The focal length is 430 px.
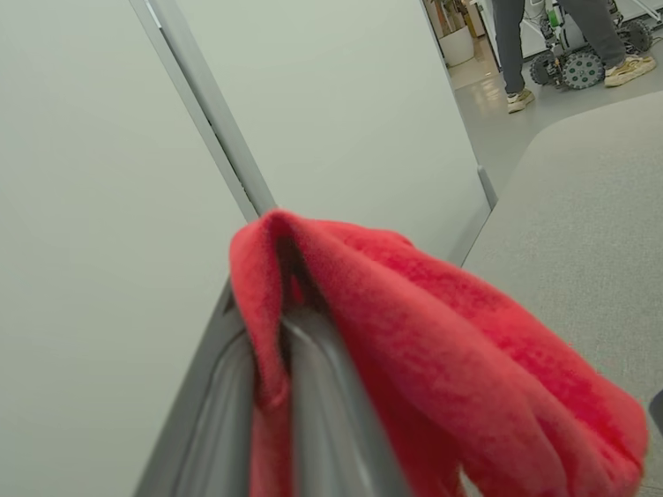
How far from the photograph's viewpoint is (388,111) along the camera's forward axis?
1117 millimetres

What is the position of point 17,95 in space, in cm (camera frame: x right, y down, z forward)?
(-36.2, -17.8, 43.2)

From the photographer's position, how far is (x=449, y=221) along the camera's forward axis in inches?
51.30

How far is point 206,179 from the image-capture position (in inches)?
25.78

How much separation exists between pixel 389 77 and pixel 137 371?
951 mm

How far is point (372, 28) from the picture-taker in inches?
43.39

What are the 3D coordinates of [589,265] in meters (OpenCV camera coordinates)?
(0.345, 0.022, 0.635)

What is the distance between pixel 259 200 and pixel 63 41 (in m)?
0.383

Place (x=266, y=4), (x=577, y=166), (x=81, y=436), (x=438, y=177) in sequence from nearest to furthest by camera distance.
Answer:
(x=81, y=436) → (x=266, y=4) → (x=577, y=166) → (x=438, y=177)

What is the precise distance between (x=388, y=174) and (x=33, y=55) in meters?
0.805

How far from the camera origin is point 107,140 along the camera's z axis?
20.64 inches

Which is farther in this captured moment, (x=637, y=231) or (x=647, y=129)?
(x=647, y=129)

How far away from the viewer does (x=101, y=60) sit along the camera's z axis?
0.523 m

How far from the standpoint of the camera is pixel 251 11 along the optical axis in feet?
2.509

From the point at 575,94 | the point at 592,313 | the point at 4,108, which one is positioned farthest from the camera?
the point at 575,94

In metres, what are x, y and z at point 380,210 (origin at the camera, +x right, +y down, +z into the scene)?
(0.114, -0.091, 1.032)

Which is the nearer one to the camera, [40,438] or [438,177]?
[40,438]

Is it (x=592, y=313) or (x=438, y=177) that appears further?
(x=438, y=177)

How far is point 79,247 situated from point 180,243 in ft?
0.490

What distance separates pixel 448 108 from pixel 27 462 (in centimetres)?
137.0

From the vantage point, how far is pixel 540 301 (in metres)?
0.614

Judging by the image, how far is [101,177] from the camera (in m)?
0.515

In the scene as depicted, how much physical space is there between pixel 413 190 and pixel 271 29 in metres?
0.555
